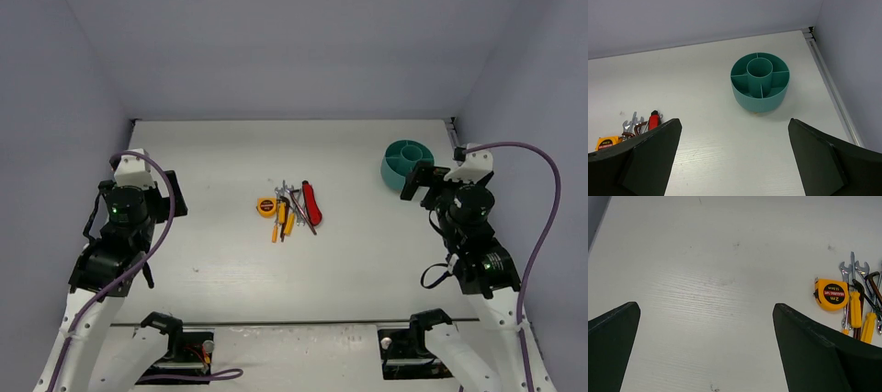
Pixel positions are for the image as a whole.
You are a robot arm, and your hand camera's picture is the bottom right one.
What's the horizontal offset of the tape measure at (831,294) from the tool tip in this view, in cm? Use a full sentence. The sideways correction needed to align the end effector with the tape measure at (831,294) is 21.7 centimetres right.
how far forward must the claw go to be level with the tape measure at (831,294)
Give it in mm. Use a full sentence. The remaining forward travel before the fingers are even with the tape measure at (831,294) is 173 millimetres.
